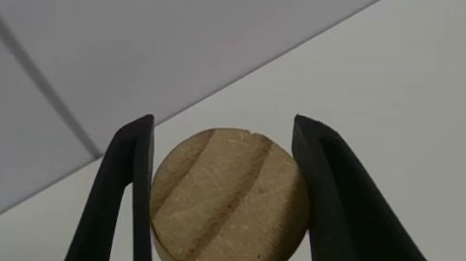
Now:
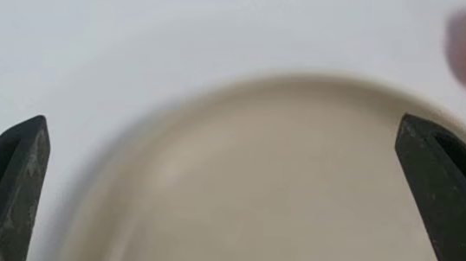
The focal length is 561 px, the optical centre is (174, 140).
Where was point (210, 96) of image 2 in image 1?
out of view
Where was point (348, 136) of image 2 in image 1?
out of view
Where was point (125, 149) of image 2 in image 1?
out of view
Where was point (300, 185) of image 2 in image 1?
out of view
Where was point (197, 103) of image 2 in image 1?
out of view
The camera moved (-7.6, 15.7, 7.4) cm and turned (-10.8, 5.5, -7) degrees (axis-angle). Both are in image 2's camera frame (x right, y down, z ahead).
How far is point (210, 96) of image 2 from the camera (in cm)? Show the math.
Same point in image 1: out of view, so can't triangulate
Estimated depth ≈ 26.2 cm
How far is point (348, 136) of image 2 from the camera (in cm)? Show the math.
Same point in image 1: out of view, so can't triangulate
Estimated depth ≈ 27.6 cm
